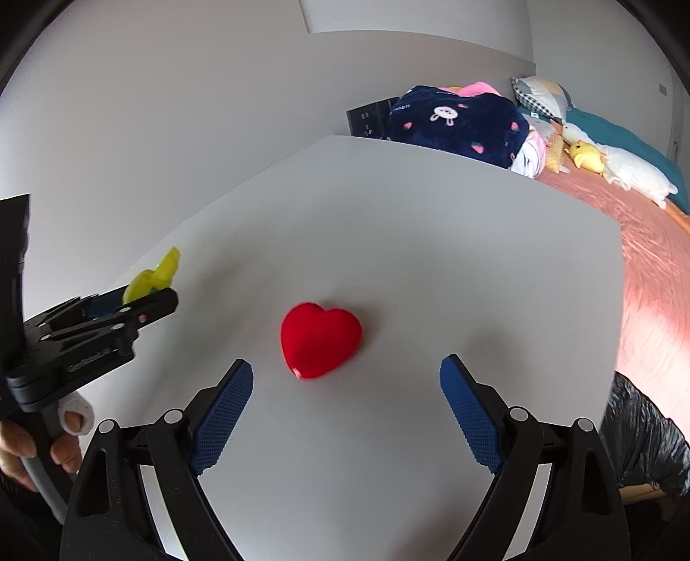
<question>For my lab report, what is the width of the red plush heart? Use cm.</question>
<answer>4.5</answer>
